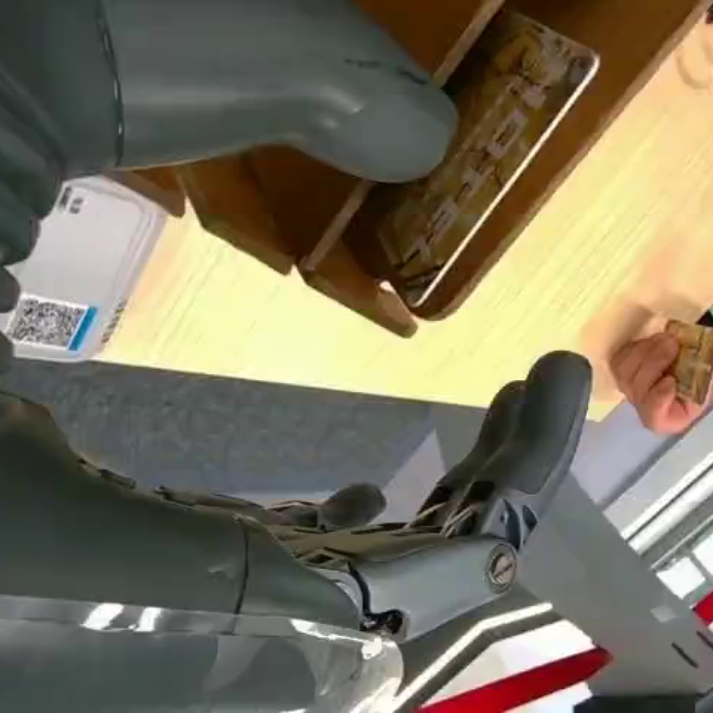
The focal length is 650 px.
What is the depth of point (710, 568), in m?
3.720
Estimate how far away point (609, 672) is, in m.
1.093
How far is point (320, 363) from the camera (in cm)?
35.8
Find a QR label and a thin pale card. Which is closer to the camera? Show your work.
QR label: pixel (45, 326), depth ~ 22.5 cm
Thin pale card: pixel (688, 378), depth ~ 49.9 cm
Depths: 22.5 < 49.9
Answer: QR label
